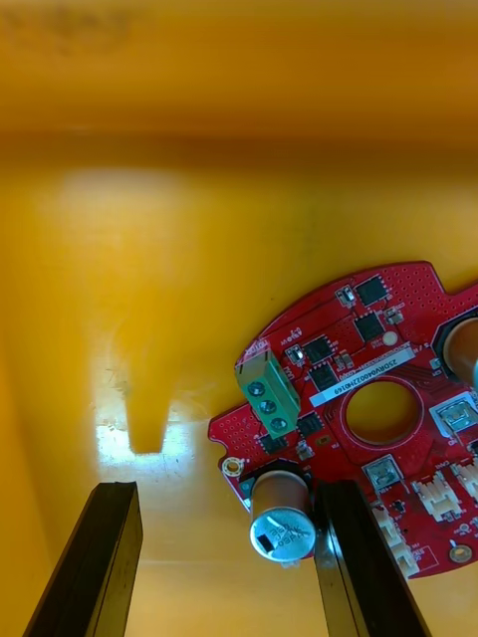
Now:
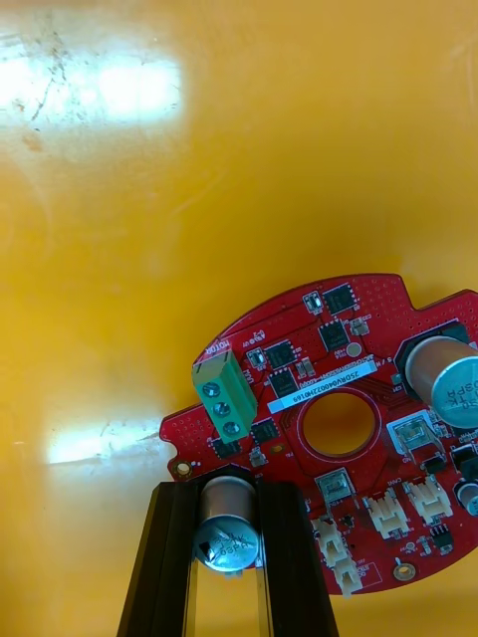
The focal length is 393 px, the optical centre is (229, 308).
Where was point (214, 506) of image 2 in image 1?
moved
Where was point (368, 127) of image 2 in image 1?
out of view
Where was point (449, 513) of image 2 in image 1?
out of view
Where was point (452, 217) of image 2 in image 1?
out of view
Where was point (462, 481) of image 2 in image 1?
out of view
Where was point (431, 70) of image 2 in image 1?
out of view
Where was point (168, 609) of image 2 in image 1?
on the gripper
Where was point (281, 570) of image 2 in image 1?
on the gripper
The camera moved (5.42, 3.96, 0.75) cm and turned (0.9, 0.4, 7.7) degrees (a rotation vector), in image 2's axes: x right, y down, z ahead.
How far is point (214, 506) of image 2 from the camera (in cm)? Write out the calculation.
Same point in image 1: it moved, so can't triangulate
Estimated depth: about 9.7 cm
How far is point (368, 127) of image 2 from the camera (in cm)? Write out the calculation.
Same point in image 1: out of view, so can't triangulate
Estimated depth: about 9.5 cm
